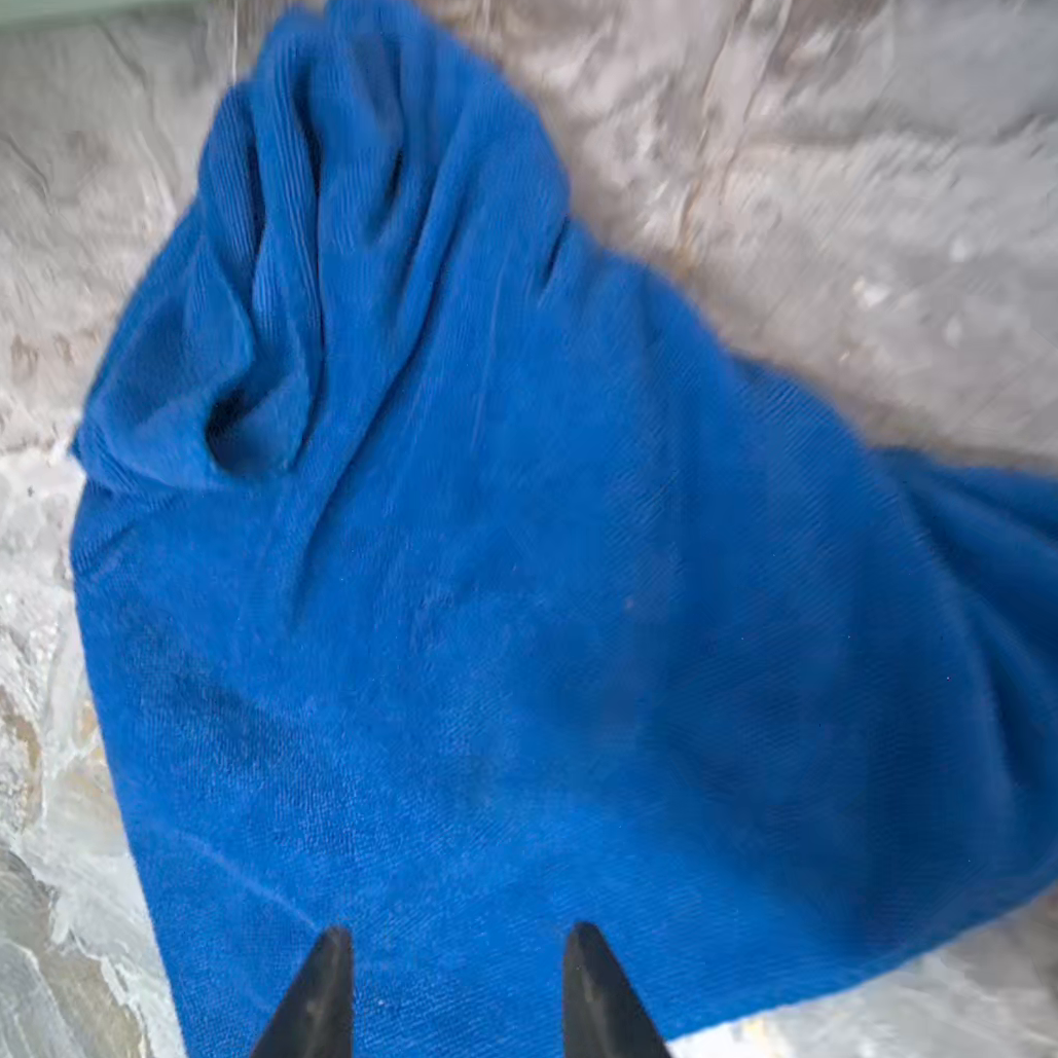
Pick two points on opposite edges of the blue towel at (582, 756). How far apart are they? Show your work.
True span ≈ 22.0 cm
Edge pixels: (89, 397), (879, 973)
Span in pixels = √((879 - 89)² + (973 - 397)²) = 978 px
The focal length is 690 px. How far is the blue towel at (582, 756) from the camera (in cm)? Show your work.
Depth = focal length × true span / span in pixels = 690 × 22.0 / 978 = 15.5 cm
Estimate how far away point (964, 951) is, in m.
0.146
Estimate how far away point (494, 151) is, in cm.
16.1
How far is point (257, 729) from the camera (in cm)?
18.3
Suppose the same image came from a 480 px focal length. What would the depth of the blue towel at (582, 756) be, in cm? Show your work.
Depth = focal length × true span / span in pixels = 480 × 22.0 / 978 = 10.8 cm
